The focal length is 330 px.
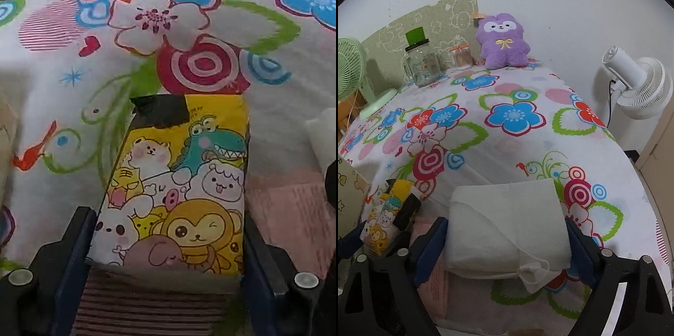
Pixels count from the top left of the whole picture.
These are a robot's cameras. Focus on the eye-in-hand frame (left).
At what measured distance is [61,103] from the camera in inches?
6.56

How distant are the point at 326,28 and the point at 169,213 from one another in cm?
17.2

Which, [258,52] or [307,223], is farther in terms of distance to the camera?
[258,52]

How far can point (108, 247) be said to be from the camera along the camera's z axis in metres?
0.10

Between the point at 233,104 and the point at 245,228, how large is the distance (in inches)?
1.94

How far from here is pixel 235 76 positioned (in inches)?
6.68

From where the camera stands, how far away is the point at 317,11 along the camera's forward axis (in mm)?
199

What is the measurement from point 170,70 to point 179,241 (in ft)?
0.35

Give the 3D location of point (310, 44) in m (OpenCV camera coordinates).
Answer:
(0.090, -0.075, 0.180)

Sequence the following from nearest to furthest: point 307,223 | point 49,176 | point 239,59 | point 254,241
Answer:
point 254,241, point 307,223, point 49,176, point 239,59

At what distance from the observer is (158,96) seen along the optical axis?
0.13 metres

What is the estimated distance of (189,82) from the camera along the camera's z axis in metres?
0.17

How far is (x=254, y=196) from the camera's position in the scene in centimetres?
12.9

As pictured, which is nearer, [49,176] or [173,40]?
[49,176]

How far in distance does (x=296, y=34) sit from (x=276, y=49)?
0.02 m

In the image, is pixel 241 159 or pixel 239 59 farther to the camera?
pixel 239 59

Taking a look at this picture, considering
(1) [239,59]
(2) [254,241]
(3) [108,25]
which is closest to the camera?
(2) [254,241]

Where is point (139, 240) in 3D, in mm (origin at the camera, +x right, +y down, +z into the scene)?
(-9, 23, 101)

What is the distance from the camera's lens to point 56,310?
0.237 feet

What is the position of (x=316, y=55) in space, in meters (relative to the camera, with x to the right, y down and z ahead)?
(0.090, -0.065, 0.175)

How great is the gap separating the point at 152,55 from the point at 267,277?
0.466 ft

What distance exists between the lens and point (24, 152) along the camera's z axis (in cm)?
15.3

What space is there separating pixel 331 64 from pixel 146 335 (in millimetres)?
172
